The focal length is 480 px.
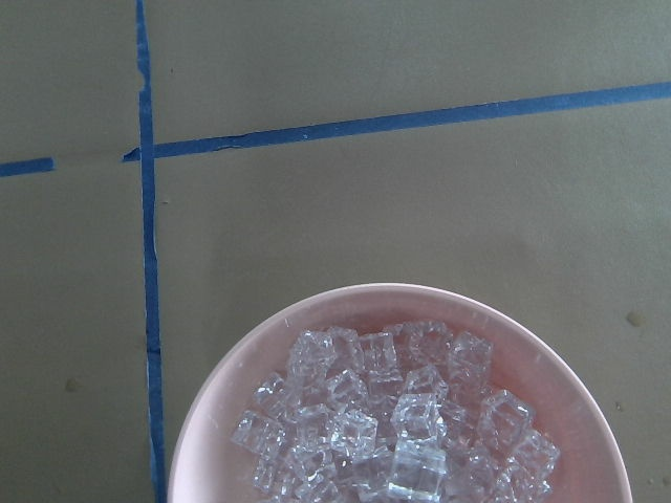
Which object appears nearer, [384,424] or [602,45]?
[384,424]

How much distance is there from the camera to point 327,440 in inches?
10.49

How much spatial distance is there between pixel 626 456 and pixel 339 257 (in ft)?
0.706

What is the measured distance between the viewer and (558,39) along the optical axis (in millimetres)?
320

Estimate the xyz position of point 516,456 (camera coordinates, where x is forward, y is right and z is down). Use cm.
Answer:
(26.0, 9.6, 11.1)

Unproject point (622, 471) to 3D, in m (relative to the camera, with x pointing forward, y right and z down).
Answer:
(0.203, 0.120, 0.093)

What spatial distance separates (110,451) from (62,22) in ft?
1.037

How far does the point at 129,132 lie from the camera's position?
1.148ft

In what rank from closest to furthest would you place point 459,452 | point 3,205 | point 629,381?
point 459,452, point 629,381, point 3,205

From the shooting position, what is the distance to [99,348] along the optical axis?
0.339m

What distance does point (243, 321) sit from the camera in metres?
0.329

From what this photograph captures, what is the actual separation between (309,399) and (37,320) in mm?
214

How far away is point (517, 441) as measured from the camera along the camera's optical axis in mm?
261

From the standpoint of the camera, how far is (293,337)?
0.864 feet

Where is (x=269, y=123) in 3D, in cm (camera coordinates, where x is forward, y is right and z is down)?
(33.8, -4.7, -8.9)

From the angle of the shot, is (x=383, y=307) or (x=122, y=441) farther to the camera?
(x=122, y=441)

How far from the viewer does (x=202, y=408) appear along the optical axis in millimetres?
232

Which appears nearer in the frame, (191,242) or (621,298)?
(621,298)

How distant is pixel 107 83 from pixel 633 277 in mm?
384

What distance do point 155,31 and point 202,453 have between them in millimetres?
292

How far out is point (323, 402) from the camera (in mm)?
273

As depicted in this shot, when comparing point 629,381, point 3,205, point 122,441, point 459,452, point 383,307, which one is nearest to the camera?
point 383,307
